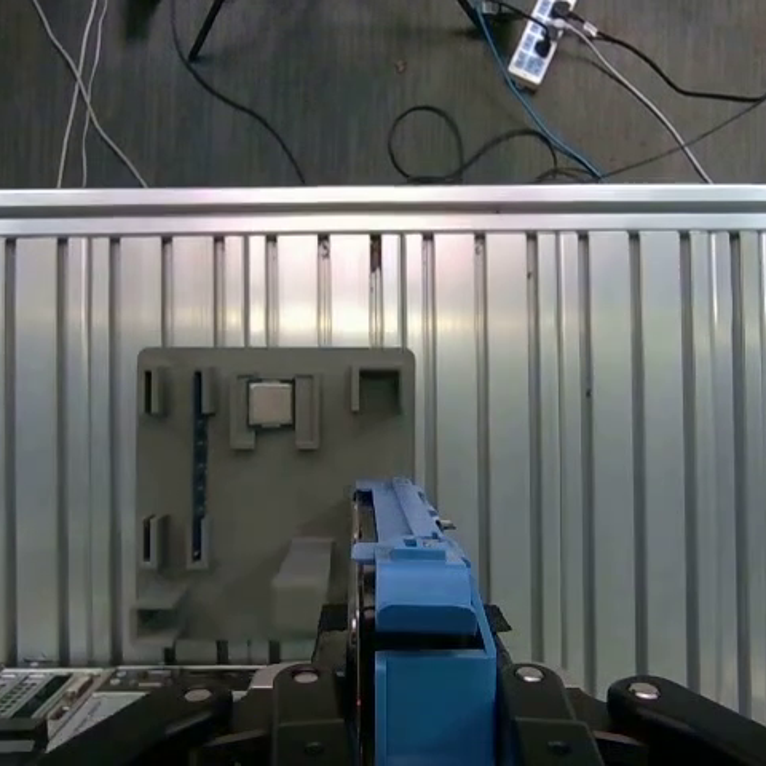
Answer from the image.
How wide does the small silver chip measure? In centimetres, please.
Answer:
Approximately 3.2 cm.
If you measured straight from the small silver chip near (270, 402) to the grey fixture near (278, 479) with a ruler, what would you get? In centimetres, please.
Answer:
Approximately 5.7 cm.
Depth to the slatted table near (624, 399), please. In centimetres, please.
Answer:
Approximately 48.5 cm.
